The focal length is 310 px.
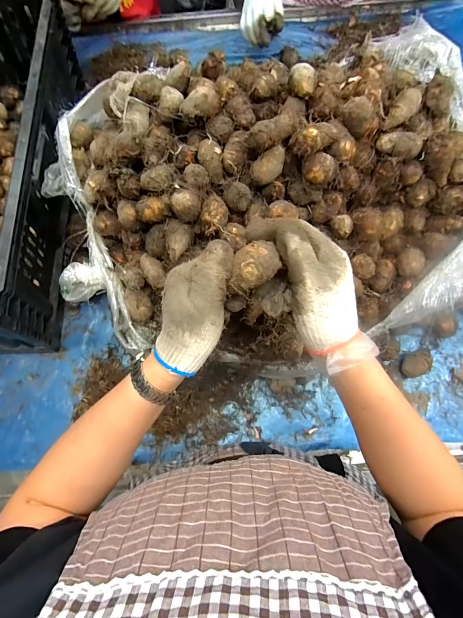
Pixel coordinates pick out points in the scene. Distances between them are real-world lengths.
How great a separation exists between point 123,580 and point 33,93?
0.608 m

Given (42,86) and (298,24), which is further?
(298,24)

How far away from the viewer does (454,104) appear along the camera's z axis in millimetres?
460

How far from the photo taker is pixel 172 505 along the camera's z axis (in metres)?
0.255

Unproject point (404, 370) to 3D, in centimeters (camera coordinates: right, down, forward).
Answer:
(29.9, 10.6, 53.8)

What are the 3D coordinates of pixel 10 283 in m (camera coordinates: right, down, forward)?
(-0.286, -0.033, 0.404)

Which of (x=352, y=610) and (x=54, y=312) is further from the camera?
(x=54, y=312)

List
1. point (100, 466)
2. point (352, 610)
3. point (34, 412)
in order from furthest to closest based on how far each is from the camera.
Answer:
1. point (34, 412)
2. point (100, 466)
3. point (352, 610)

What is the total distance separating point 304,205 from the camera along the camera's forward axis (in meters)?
0.440

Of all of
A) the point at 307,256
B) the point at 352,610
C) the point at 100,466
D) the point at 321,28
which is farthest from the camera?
the point at 321,28

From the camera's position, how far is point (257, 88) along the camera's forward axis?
0.401 metres

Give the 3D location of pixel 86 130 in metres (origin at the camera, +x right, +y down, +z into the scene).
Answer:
(-0.221, -0.271, 0.474)

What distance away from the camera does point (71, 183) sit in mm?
454

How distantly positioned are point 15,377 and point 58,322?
12.2 cm

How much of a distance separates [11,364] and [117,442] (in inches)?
15.26

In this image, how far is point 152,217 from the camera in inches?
16.82

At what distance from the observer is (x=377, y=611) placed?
181mm

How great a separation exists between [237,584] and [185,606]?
33 mm

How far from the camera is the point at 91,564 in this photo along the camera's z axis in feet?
0.689

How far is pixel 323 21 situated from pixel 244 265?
88.1cm

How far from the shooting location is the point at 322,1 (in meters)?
0.752

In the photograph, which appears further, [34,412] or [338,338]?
[34,412]

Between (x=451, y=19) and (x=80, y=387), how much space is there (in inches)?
45.80
